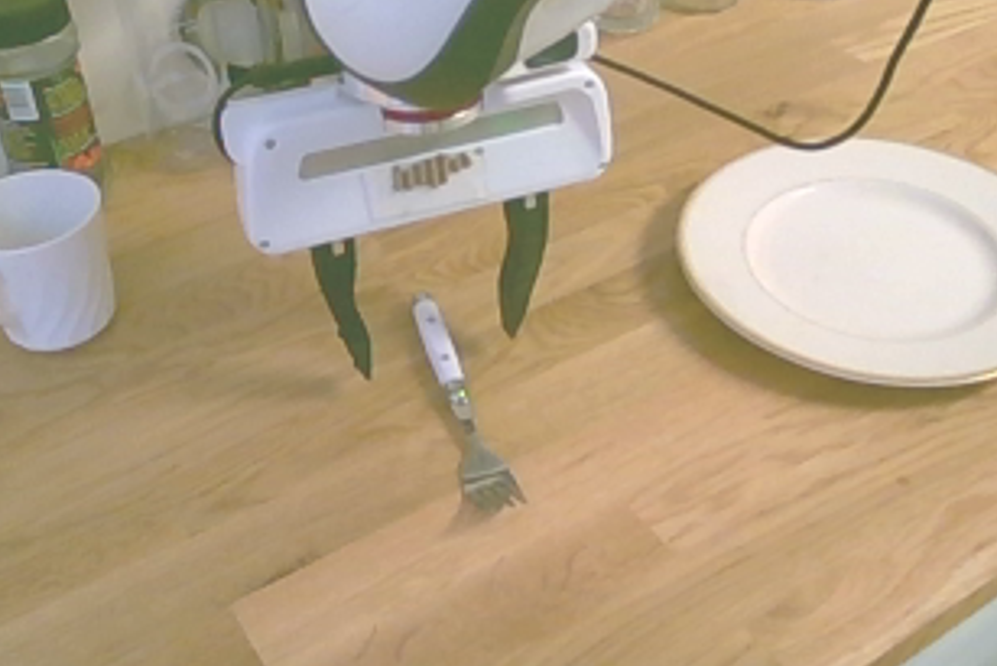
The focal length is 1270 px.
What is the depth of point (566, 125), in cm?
67.5
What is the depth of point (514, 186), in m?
0.682
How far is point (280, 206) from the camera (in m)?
0.637
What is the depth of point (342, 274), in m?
0.678
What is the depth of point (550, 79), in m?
0.647
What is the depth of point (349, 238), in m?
0.669
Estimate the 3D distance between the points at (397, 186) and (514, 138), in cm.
6.7
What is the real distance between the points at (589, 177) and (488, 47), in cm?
24.6
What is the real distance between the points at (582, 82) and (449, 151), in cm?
7.7
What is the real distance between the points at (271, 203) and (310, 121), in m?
0.047
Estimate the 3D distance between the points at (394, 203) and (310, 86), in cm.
7.6
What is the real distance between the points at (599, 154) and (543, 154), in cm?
3.2
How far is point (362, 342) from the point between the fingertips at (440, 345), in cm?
5.4
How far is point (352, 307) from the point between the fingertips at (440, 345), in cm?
7.1
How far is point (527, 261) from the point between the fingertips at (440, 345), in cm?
7.4
